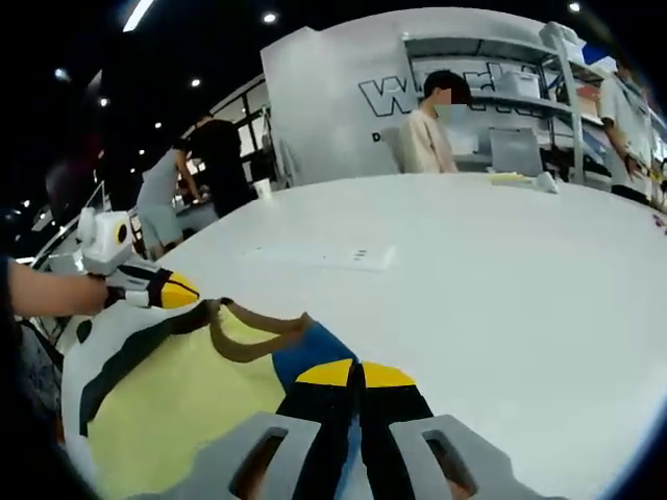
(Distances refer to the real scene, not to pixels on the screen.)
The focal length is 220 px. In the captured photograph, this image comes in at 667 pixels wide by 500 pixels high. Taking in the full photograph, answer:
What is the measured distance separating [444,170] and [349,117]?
1729mm

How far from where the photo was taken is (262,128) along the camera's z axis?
3028 millimetres

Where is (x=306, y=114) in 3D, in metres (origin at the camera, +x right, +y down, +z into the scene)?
(-0.458, -1.728, 2.143)

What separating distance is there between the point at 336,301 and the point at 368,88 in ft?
8.518

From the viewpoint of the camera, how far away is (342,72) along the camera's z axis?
1.818 metres

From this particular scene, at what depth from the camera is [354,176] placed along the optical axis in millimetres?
2480

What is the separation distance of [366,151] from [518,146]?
1.642 m

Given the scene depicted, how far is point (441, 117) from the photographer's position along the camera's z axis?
2.822 ft

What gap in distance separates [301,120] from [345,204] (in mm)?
2311

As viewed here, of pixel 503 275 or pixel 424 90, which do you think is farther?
pixel 424 90

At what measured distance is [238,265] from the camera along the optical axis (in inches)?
14.06

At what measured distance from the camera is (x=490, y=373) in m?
0.117

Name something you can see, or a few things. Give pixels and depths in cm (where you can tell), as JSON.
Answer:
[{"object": "yellow garment", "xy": [177, 406]}, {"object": "blue fabric", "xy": [307, 352], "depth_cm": 16.3}, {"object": "brown band", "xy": [245, 339]}]

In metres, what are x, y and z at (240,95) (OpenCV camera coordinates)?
(-1.874, -2.947, 2.746)

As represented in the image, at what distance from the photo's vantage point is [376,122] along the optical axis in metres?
2.102

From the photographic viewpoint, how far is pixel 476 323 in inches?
6.27
